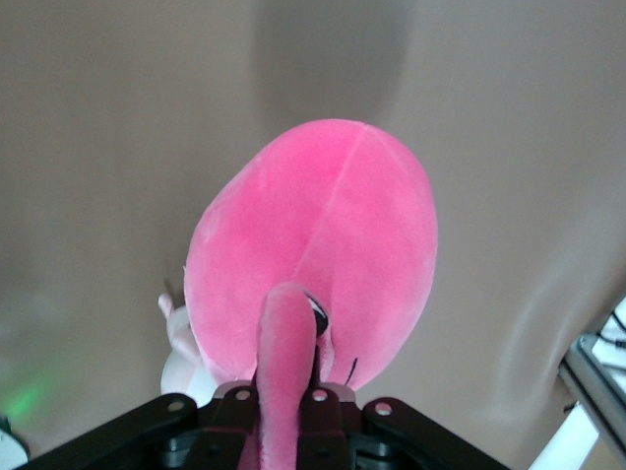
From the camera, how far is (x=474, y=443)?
0.63m

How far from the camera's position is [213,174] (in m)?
0.50

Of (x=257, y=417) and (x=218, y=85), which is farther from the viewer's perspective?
(x=218, y=85)

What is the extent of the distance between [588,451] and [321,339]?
692 millimetres

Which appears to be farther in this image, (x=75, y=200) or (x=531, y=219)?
(x=75, y=200)

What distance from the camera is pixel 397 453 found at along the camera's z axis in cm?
10.0

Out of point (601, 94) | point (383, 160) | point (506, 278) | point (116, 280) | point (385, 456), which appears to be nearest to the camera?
point (385, 456)

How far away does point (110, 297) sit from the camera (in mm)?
606

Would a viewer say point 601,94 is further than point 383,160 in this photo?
Yes

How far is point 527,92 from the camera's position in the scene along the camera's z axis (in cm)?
40.6

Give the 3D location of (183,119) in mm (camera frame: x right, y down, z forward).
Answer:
(-160, -142, 471)

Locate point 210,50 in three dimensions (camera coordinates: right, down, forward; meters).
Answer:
(-0.117, -0.209, 0.434)

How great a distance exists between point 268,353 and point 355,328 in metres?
0.06

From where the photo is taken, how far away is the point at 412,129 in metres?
0.44

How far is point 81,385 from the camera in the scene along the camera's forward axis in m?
0.70

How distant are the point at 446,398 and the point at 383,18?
546 millimetres

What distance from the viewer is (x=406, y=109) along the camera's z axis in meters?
0.43

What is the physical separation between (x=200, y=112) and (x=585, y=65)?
0.42 metres

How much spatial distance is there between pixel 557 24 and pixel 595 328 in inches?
15.29

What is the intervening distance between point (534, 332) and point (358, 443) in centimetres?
52.1

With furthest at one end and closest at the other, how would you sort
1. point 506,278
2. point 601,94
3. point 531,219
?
point 506,278
point 531,219
point 601,94

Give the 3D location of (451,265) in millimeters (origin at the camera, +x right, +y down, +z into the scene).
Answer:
(183, 41, 503)

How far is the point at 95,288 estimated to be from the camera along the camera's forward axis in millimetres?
602
